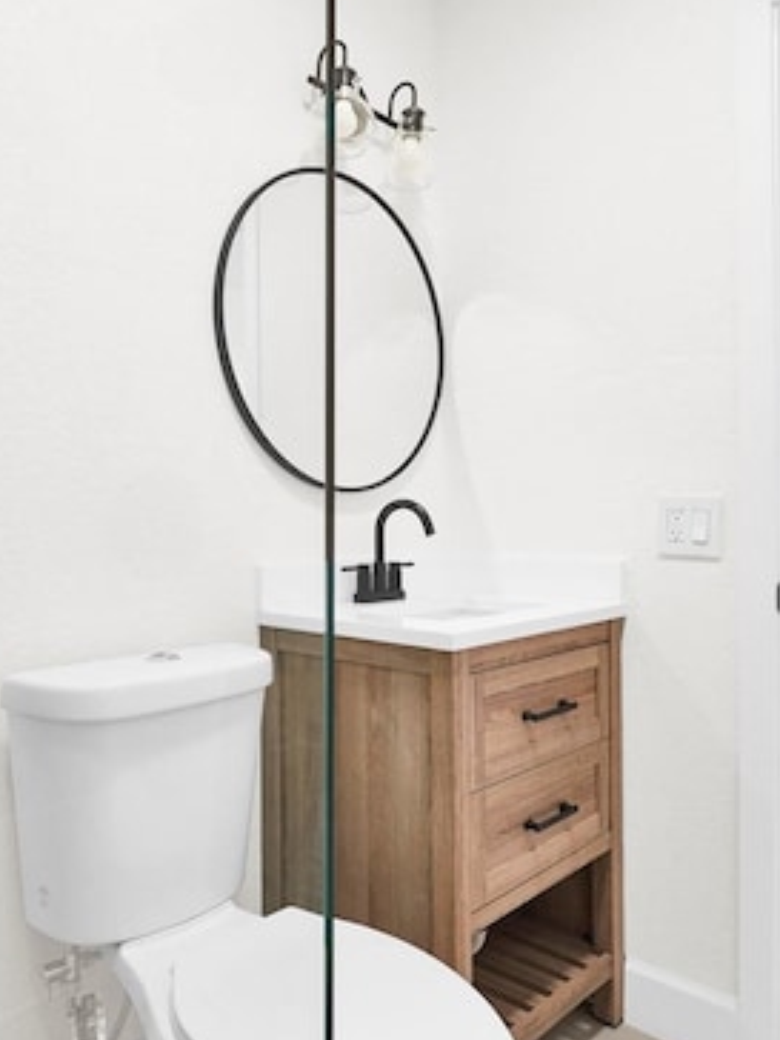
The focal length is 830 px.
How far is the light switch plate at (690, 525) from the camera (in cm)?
155.5
